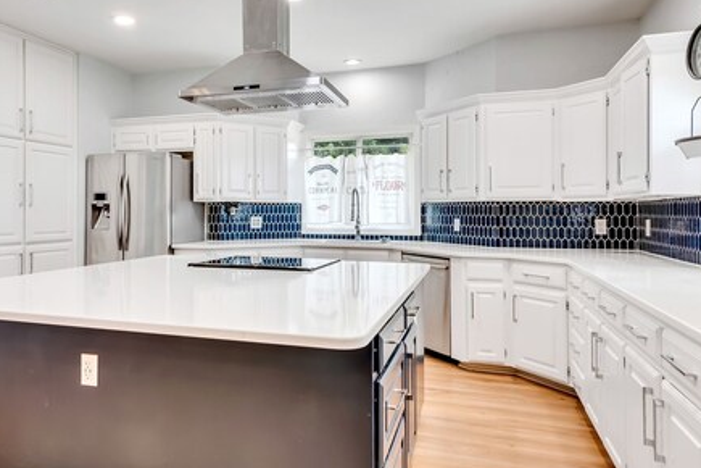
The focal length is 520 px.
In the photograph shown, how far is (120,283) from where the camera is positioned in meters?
2.16

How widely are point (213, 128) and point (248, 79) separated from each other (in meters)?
2.35

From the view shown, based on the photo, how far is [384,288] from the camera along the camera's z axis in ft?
6.92

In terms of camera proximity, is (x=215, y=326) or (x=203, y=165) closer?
(x=215, y=326)

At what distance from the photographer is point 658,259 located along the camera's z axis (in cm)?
352

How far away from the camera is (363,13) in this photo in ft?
12.7

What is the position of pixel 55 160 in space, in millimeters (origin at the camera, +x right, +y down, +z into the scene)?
(-2627, -652, 4381)

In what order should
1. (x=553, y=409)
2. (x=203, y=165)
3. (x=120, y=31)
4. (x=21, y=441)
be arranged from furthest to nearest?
(x=203, y=165)
(x=120, y=31)
(x=553, y=409)
(x=21, y=441)

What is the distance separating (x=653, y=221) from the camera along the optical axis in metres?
3.82

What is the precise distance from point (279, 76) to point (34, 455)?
2035 mm

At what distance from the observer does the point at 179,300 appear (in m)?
1.75

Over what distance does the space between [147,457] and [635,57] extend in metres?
3.23

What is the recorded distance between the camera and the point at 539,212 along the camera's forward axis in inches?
175

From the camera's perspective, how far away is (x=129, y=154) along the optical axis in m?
4.65

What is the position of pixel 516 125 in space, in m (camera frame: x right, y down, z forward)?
(1.27, -0.85, 4.16)

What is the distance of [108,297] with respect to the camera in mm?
1807

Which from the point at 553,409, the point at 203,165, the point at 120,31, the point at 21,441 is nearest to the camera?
the point at 21,441

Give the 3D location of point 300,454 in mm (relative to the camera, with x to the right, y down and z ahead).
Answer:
(-160, 684, 1606)

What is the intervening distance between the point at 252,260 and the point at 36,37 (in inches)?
117

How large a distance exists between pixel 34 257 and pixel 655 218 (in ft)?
15.7

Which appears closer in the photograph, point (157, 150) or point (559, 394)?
point (559, 394)

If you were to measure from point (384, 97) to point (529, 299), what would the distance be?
254 centimetres

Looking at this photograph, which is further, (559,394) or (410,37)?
(410,37)
